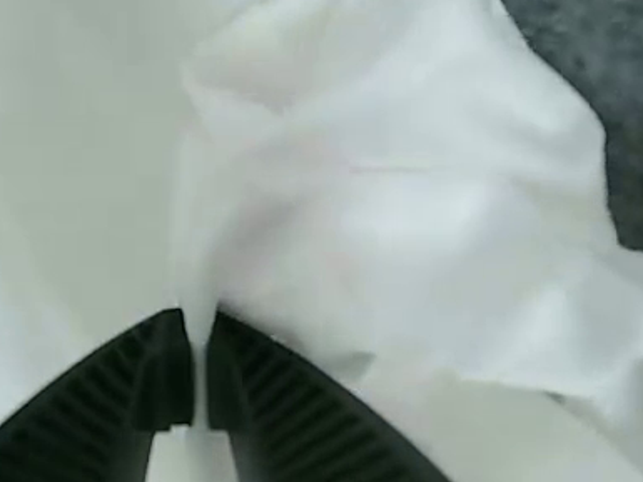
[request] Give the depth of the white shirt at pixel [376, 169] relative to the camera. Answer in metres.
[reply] ~0.137 m.
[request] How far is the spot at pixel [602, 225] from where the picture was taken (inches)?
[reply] ~5.5 in.
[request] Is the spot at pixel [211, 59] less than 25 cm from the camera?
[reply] Yes.
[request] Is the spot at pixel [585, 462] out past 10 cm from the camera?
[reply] Yes.
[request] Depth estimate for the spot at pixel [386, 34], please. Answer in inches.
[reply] ~5.3 in.
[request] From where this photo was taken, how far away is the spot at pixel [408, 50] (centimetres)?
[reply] ~13.4 cm.
